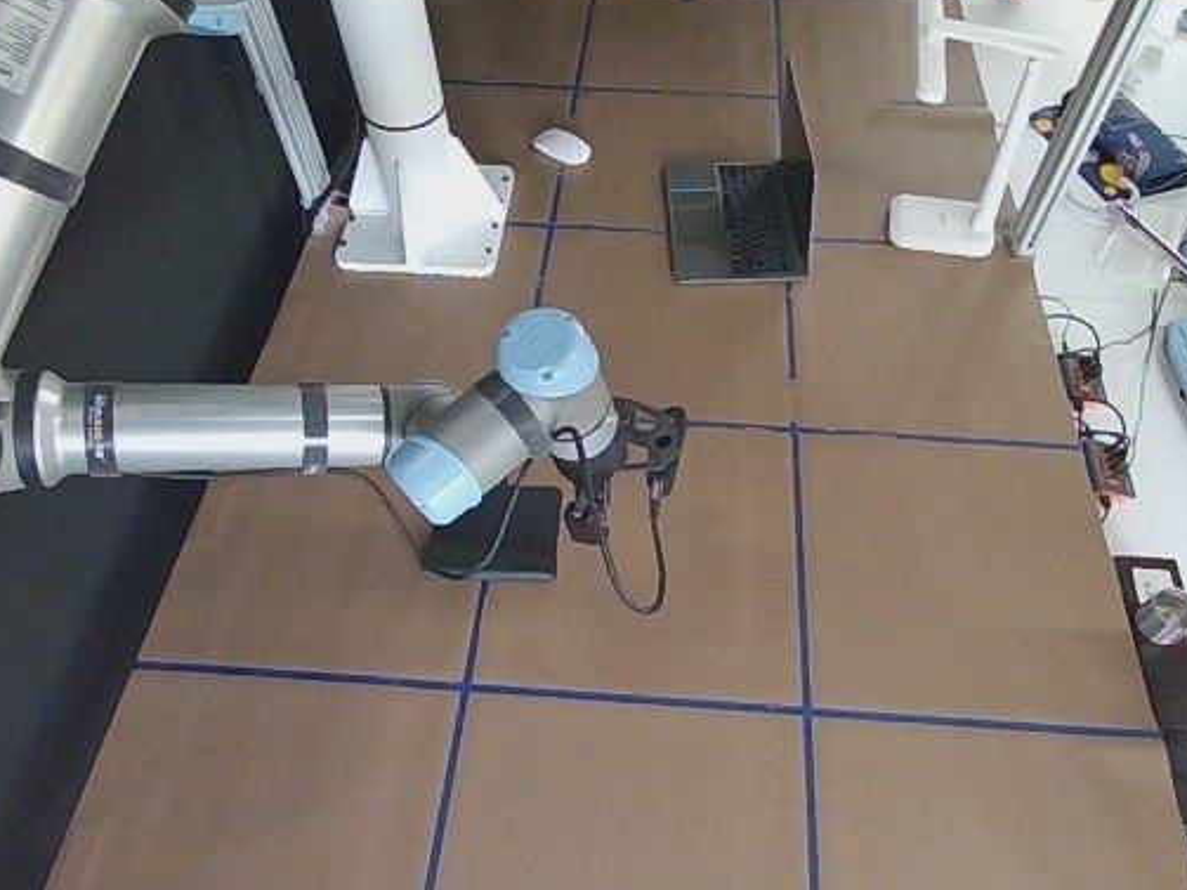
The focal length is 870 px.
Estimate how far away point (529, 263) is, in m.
1.437
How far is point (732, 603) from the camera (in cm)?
108.6
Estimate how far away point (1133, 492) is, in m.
1.285
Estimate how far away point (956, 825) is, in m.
0.937
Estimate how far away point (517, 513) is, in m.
1.152
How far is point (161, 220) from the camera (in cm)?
116.9
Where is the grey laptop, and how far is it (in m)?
(753, 218), 1.495 m
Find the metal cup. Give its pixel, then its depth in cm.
(1171, 614), 109.2 cm
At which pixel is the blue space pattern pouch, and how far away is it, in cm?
(1129, 154), 171.9 cm
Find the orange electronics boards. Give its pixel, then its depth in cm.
(1107, 456), 129.0 cm
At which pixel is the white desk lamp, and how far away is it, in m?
(916, 225), 1.454 m
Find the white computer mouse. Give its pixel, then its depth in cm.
(567, 147), 157.1 cm
